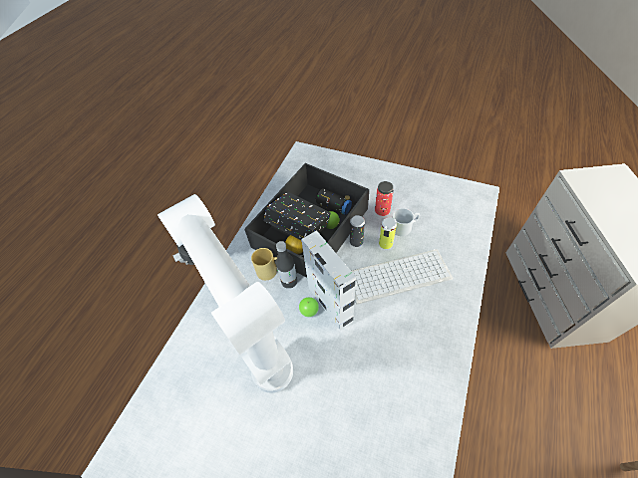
direct distance point column 635, row 288–the jar located at column 384, row 198: 0.9 metres
true distance the mug located at column 404, row 218 to the box located at column 329, row 280: 0.6 metres
the can located at column 357, row 230 z-depth: 1.3 metres
the box located at column 329, row 280 depth: 1.0 metres
distance camera to the mug located at column 404, row 218: 1.5 metres
point column 490, row 267/the jar located at column 384, row 198 closer to camera: the jar located at column 384, row 198
